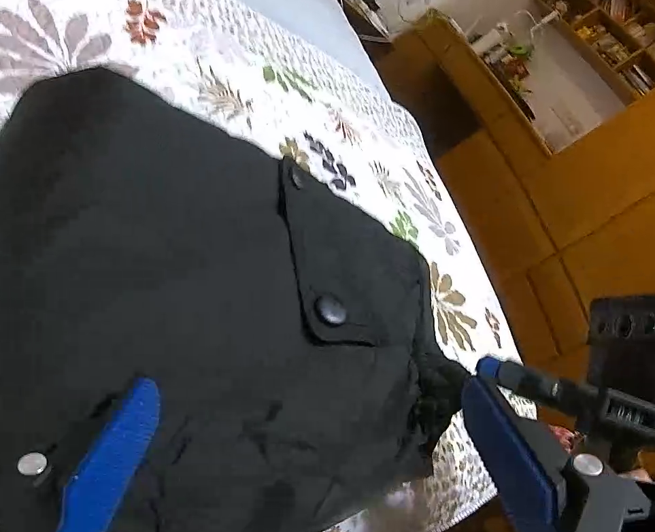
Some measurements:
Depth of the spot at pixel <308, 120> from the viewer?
52.5 centimetres
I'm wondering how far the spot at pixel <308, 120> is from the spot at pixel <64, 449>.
51.0 centimetres
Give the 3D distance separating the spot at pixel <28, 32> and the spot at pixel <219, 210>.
28.1 centimetres
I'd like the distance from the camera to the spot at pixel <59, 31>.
28.7 centimetres
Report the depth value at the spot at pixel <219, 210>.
20.7 centimetres
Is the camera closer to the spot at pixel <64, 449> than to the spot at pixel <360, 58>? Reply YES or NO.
YES
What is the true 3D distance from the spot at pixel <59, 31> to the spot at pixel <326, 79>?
47.2 centimetres
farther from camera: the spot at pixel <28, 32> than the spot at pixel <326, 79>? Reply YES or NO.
NO
